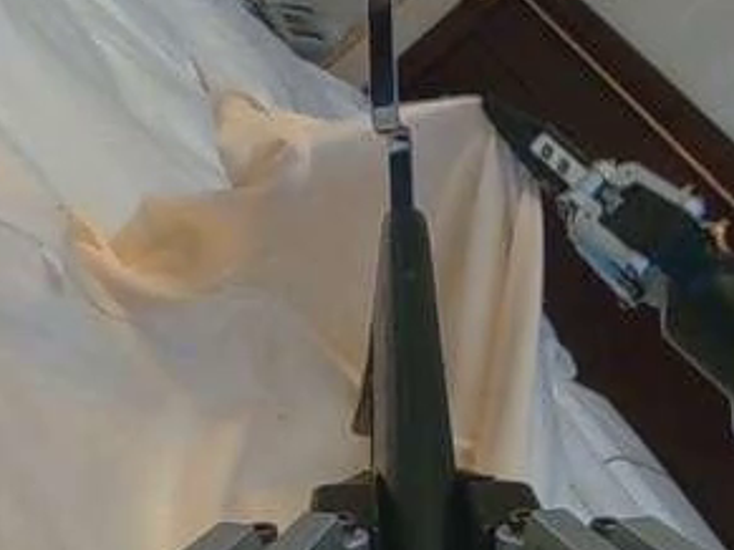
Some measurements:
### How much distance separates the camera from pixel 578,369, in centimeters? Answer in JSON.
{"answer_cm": 203.8}

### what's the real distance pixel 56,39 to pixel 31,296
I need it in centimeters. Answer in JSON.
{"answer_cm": 40.9}

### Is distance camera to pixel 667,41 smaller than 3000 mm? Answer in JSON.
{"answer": true}

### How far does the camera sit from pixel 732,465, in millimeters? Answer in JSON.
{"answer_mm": 1843}

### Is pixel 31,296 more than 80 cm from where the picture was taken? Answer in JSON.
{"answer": false}

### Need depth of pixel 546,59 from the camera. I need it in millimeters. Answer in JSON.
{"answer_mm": 2310}

